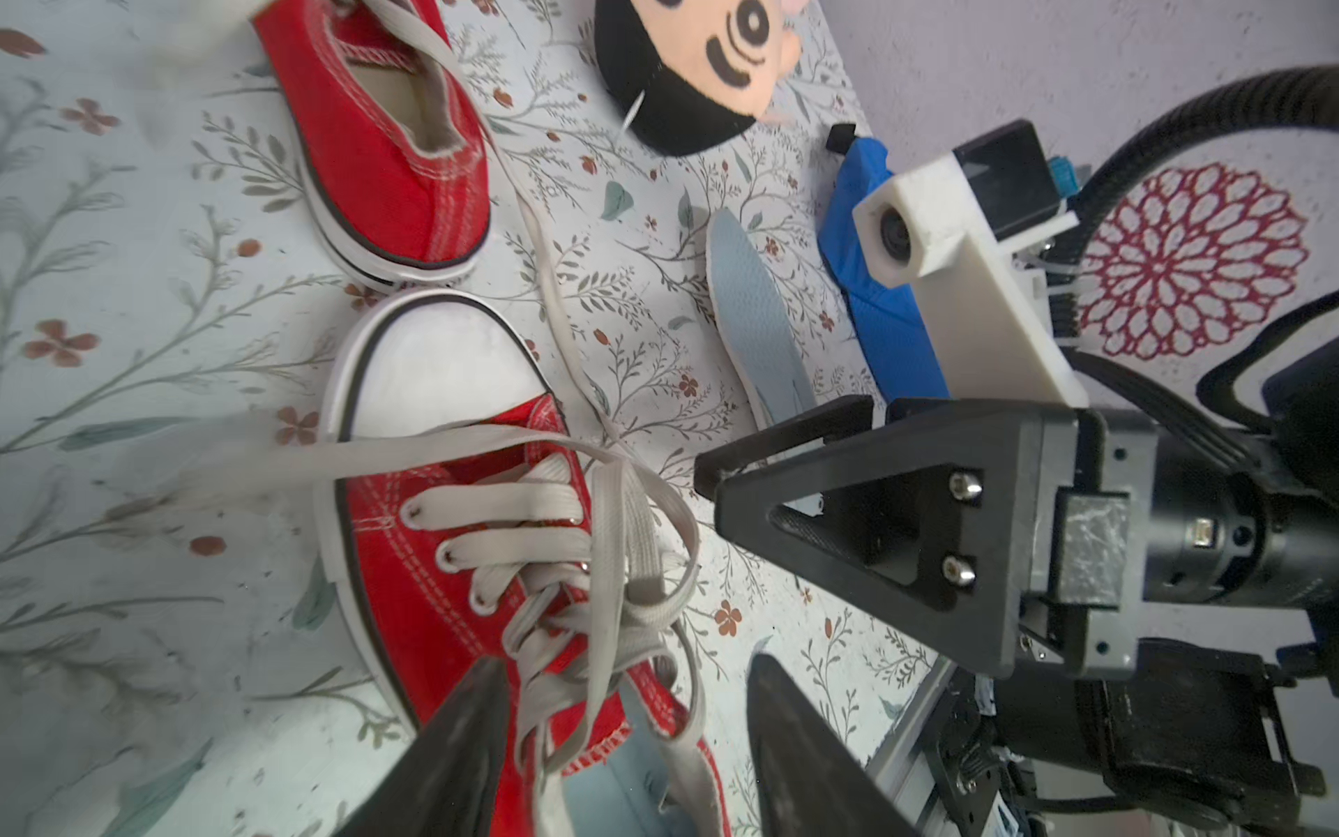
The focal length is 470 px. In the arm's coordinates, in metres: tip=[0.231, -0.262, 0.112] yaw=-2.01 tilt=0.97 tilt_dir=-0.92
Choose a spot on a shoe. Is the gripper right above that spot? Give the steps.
Shoe: pixel (392, 164)
Going straight down, the gripper lands at: (539, 655)
Gap right in the picture ≈ -0.060 m
Gap up in the picture ≈ 0.135 m
Picture right, in the arm's axes = (cos(yaw), sin(yaw)) = (cos(-2.01), sin(-2.01)) = (-0.425, -0.905)
Picture up, in the arm's axes = (-sin(yaw), cos(yaw)) = (0.905, -0.425)
Move = gap right * picture right + gap up * picture up = -0.060 * (-0.425, -0.905) + 0.135 * (0.905, -0.425) = (0.148, -0.003) m
New position = tip + move = (0.231, -0.262) + (0.148, -0.003) = (0.379, -0.265) m
Length of the move = sqrt(0.148^2 + (-0.003)^2) = 0.148 m
Lined up (within 0.02 m)? 0.148 >= 0.02, so no
